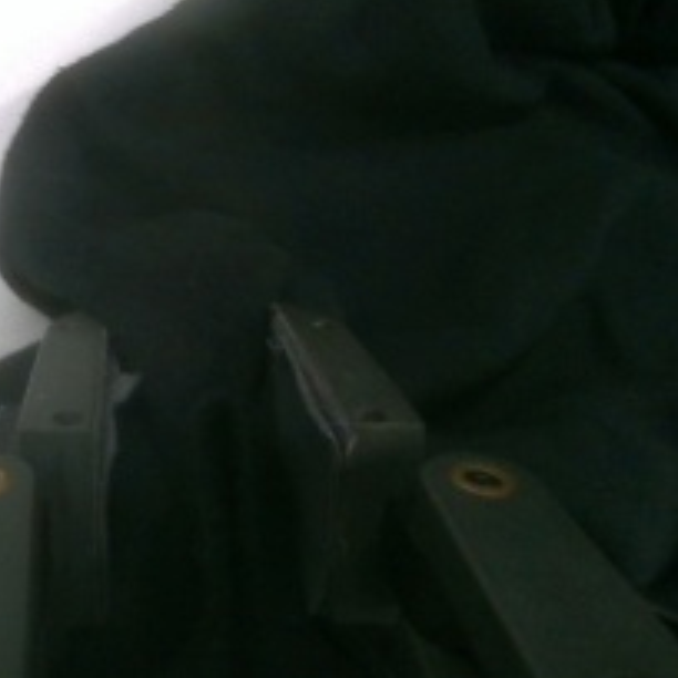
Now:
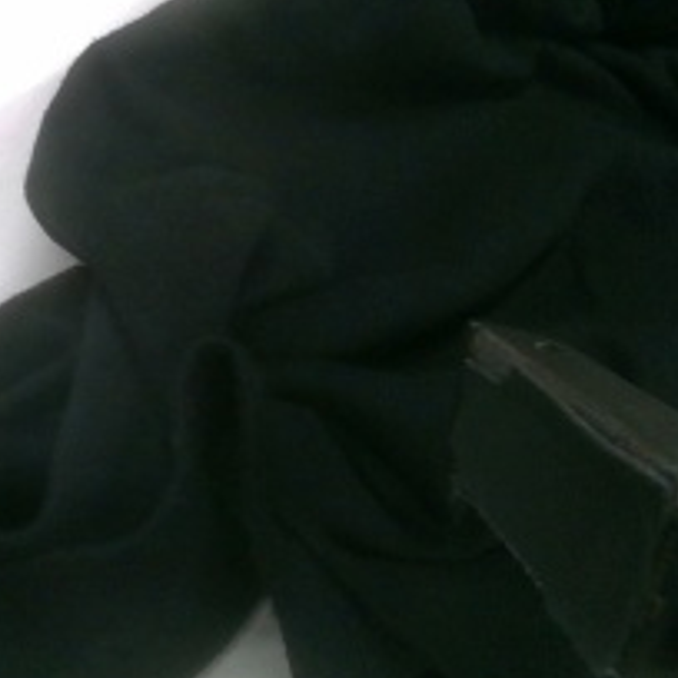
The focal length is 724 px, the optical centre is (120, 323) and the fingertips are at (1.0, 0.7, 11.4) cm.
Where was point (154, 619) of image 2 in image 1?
out of view
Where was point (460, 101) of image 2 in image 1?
[469, 136]
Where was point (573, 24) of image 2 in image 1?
[587, 43]
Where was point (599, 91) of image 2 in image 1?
[615, 118]
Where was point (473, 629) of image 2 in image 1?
out of view
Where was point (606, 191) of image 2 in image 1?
[625, 236]
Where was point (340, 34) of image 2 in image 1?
[340, 64]
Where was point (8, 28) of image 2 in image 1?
out of view
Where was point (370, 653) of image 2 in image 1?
out of view
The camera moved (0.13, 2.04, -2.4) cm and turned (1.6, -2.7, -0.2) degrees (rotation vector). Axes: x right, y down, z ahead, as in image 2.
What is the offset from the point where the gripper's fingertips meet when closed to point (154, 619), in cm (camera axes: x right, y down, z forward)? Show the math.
Same point in image 1: out of view, so can't triangulate
Depth ≈ 13.8 cm
Right of the camera = (x − centre x) × depth ÷ focal length = (154 − 120) × 13.8 ÷ 724 = 0.6 cm
Down from the camera = (y − centre y) × depth ÷ focal length = (619 − 323) × 13.8 ÷ 724 = 5.6 cm
From the fingertips = (right, down, depth) − fingertips = (0.6, 5.6, 13.8) − (1.0, 0.7, 11.4) = (-0.4, 4.9, 2.4) cm
Would closing now pinch that exact spot? no
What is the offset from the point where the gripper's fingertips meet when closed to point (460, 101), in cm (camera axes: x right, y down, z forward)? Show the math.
Same point in image 1: (469, 136)
Lens distortion: small
Corrected for the turn = (469, 136) rotated by (-1.6, 2.7, 0.2) degrees = (510, 154)
Parallax in y = 154 − 101 = 53 px
Pixels from centre = 154 − 323 = -169 px
Depth = (focal length × move down − pixels from centre × move ahead) ÷ parallax = (724 × 2.04 − (-169) × (-2.4)) ÷ 53 = (1476.96 − 405.6) ÷ 53 = 1071.36 ÷ 53 = 20.2 cm
Right of the camera = (x − centre x) × depth ÷ focal length = (460 − 120) × 20.2 ÷ 724 = 9.5 cm
Down from the camera = (y − centre y) × depth ÷ focal length = (101 − 323) × 20.2 ÷ 724 = -6.2 cm
From the fingertips = (right, down, depth) − fingertips = (9.5, -6.2, 20.2) − (1.0, 0.7, 11.4) = (8.5, -6.9, 8.8) cm
Would closing now pinch that exact spot? no
